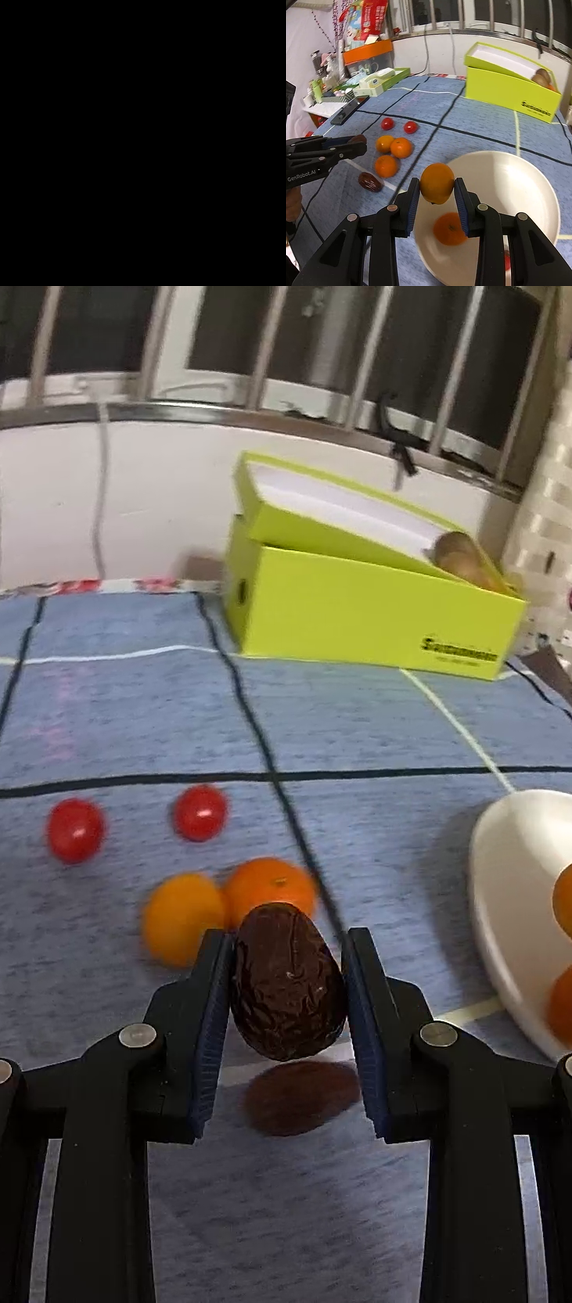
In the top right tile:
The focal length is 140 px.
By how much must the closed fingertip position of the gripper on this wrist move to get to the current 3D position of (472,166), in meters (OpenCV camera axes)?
(0.055, -0.008, 0.059)

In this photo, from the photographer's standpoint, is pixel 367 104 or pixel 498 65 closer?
pixel 498 65

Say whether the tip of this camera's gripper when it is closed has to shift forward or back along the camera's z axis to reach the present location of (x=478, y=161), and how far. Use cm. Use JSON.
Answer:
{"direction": "forward", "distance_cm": 5.9}

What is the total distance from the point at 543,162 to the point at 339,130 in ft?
1.627

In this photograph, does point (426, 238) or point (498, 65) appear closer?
point (426, 238)

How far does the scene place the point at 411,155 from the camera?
23.4 cm

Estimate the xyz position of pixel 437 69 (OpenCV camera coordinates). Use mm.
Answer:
(42, -388, 638)

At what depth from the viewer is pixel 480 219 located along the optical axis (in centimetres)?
6.7

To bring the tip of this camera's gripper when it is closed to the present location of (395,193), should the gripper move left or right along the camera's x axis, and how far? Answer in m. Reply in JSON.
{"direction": "left", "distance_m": 0.057}

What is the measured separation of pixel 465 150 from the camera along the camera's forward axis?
230mm

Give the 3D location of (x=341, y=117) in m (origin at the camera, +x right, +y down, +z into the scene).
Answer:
(-0.281, -0.086, 0.366)

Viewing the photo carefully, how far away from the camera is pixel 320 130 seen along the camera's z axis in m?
0.348

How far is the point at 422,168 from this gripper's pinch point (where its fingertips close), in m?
0.088

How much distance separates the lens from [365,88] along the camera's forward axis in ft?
1.521

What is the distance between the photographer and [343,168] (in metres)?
0.228

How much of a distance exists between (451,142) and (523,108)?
23.4 cm

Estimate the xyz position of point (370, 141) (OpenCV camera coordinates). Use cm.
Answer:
(-12.7, -0.4, 27.3)

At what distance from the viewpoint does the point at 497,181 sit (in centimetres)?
17.4

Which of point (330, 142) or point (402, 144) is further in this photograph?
point (402, 144)

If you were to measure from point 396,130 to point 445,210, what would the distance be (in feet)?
0.647

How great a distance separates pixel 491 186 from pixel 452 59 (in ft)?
2.033

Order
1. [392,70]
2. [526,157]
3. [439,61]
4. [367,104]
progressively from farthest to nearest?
[439,61], [392,70], [367,104], [526,157]

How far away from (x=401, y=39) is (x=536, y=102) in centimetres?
73.3

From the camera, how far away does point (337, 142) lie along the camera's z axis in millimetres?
160

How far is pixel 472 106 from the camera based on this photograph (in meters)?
0.328

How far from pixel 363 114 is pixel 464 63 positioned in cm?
31.9

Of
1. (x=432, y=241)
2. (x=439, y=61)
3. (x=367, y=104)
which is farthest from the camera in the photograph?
(x=439, y=61)
